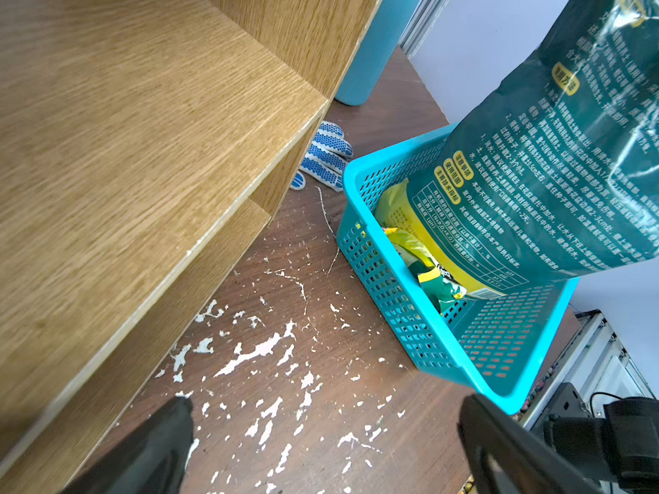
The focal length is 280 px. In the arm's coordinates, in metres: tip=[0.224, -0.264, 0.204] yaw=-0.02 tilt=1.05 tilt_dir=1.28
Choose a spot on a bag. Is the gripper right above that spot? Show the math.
Bag: pixel (576, 174)
Where the gripper would land: (227, 418)
Offset right in the image ≈ 0.227 m
Offset up in the image ≈ 0.168 m
Image right, in the arm's axes = (cos(yaw), sin(yaw)) = (cos(-0.02), sin(-0.02)) = (1.000, -0.020)
Image up, in the arm's axes = (-sin(yaw), cos(yaw)) = (0.020, 1.000)
Move = offset right × image right + offset up × image up = 0.227 × (1.000, -0.020) + 0.168 × (0.020, 1.000) = (0.230, 0.163) m
Target = tip + move = (0.224, -0.264) + (0.230, 0.163) = (0.454, -0.101) m
Distance to move = √(0.230² + 0.163²) = 0.282 m
Lined up (within 0.02 m)? 0.282 ≥ 0.02, so no
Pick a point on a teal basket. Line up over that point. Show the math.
Teal basket: pixel (480, 345)
Where the gripper would land: (227, 418)
Offset right in the image ≈ 0.276 m
Offset up in the image ≈ 0.073 m
Image right, in the arm's axes = (cos(yaw), sin(yaw)) = (cos(-0.02), sin(-0.02)) = (1.000, -0.020)
Image up, in the arm's axes = (-sin(yaw), cos(yaw)) = (0.020, 1.000)
Move = offset right × image right + offset up × image up = 0.276 × (1.000, -0.020) + 0.073 × (0.020, 1.000) = (0.277, 0.067) m
Target = tip + move = (0.224, -0.264) + (0.277, 0.067) = (0.501, -0.197) m
Distance to move = √(0.277² + 0.067²) = 0.285 m
Lined up before the move (within 0.02 m)? 0.285 ≥ 0.02, so no
